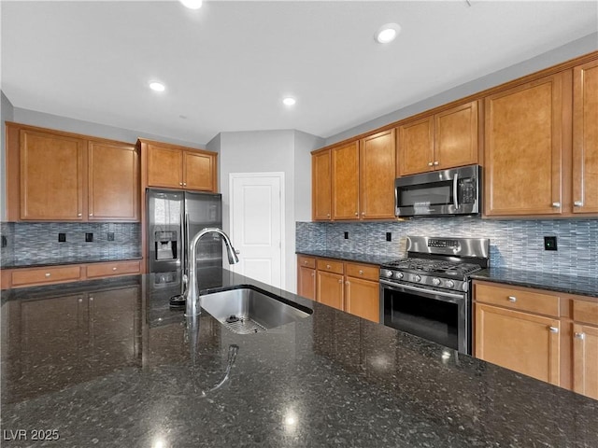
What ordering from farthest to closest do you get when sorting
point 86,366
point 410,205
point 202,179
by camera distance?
point 202,179
point 410,205
point 86,366

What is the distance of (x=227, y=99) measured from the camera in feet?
9.35

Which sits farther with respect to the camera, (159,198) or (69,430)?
(159,198)

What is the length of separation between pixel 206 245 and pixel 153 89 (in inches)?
70.7

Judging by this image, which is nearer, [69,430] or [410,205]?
[69,430]

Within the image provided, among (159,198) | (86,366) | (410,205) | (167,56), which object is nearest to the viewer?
(86,366)

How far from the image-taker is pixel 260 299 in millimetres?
1529

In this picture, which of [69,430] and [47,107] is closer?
[69,430]

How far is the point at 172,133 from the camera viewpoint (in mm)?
3830

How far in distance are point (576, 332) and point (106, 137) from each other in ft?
16.1

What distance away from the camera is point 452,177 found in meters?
2.38

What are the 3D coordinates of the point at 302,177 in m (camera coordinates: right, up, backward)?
(0.05, 0.67, -3.86)

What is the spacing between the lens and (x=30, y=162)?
288cm

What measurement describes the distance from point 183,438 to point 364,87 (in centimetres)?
290

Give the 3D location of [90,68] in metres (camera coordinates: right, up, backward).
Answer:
(-1.76, 1.31, -2.25)

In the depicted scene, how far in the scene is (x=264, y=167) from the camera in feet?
12.4

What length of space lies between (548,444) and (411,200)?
246 centimetres

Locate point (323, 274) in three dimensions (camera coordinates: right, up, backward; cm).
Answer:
(31, -65, -340)

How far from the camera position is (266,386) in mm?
582

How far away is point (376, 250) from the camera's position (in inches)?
135

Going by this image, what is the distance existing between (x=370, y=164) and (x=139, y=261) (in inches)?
120

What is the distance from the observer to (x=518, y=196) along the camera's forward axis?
2051 millimetres

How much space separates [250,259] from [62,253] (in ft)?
7.47
